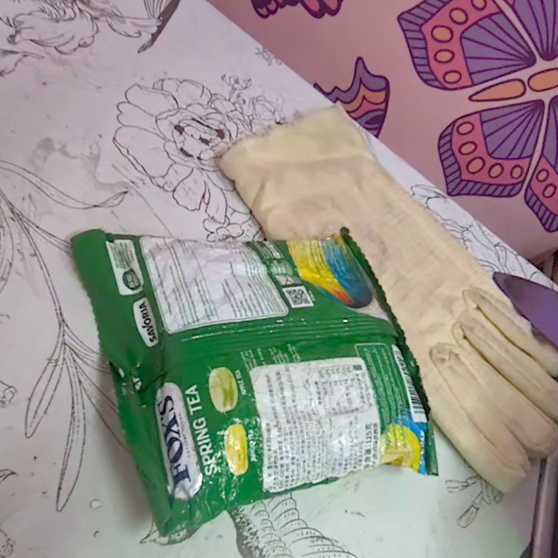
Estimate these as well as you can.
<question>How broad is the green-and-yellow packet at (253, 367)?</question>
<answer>13.0 cm</answer>
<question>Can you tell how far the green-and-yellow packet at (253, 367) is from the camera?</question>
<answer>23.6 cm</answer>
